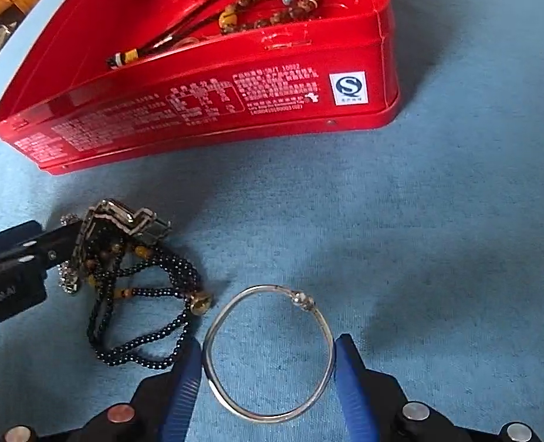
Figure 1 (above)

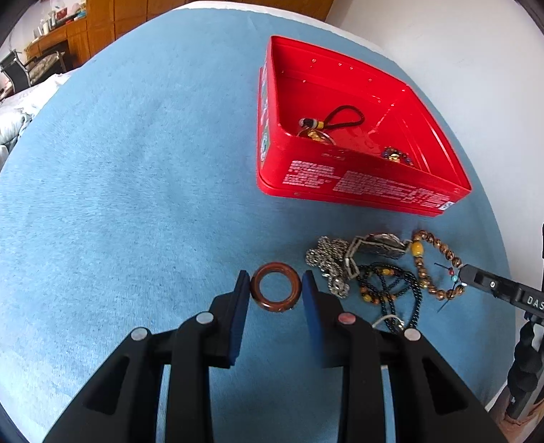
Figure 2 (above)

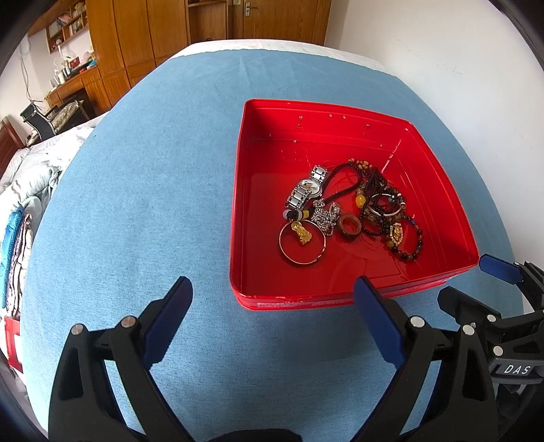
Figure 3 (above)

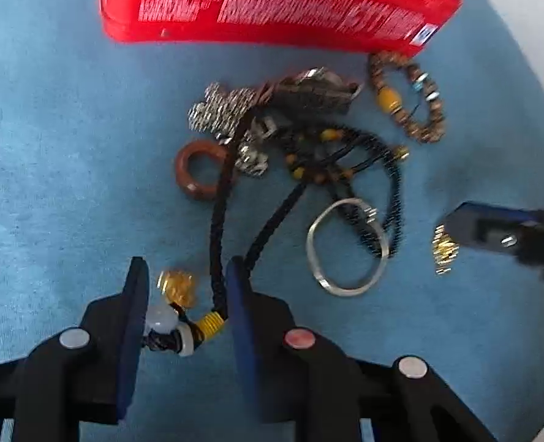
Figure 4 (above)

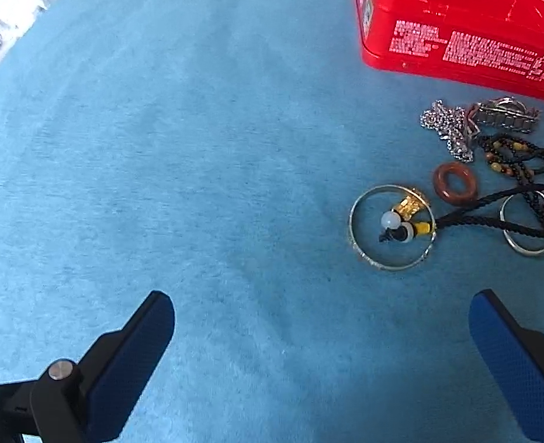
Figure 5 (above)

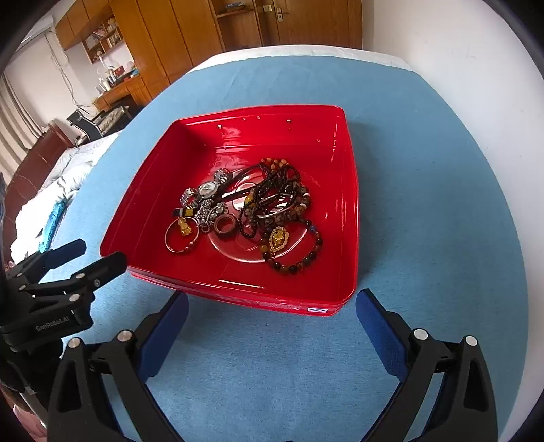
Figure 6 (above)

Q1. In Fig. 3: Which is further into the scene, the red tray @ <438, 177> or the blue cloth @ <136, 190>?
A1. the blue cloth

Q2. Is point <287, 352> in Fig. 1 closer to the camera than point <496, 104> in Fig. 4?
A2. yes

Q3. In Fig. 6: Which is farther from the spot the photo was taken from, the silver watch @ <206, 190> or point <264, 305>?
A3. the silver watch @ <206, 190>

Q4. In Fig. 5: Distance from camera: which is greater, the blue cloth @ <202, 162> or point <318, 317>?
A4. the blue cloth @ <202, 162>

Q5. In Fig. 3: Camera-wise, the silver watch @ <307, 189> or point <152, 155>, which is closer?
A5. the silver watch @ <307, 189>

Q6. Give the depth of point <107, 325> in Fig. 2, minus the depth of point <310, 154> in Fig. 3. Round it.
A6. -7 inches

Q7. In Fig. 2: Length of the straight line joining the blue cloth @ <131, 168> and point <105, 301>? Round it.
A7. around 5 inches

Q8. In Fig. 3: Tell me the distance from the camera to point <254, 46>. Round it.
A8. around 26 inches

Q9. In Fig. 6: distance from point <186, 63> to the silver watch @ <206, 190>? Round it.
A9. around 89 inches

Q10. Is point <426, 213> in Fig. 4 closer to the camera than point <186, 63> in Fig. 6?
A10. yes

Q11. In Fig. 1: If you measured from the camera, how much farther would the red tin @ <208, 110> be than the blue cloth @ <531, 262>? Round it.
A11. around 2 inches

